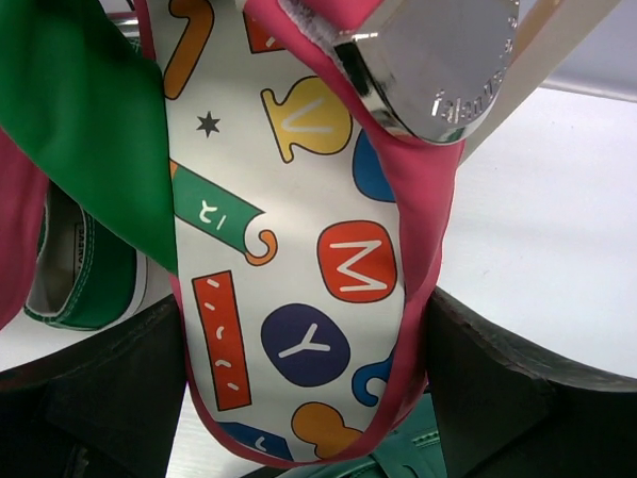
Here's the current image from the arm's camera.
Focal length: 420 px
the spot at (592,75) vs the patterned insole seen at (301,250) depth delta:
280 millimeters
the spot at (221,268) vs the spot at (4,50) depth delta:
38 millimeters
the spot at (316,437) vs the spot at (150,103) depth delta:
28 millimeters
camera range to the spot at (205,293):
114 millimeters
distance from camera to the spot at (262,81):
101 millimeters
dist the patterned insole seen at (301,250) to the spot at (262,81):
43 millimeters
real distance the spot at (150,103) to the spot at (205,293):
50 millimeters
